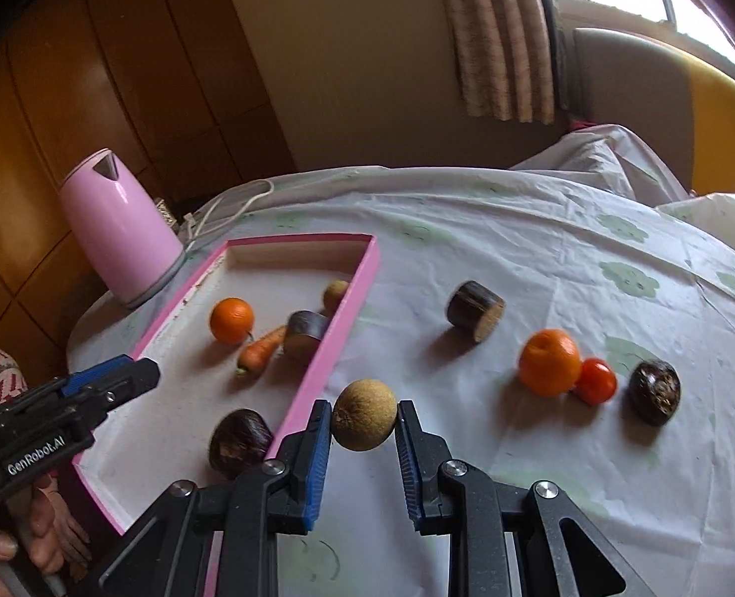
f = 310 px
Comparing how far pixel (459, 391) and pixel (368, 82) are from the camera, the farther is pixel (368, 82).
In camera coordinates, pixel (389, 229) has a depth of 32cm.
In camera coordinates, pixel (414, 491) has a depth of 7cm.
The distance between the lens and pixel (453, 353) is 20cm.
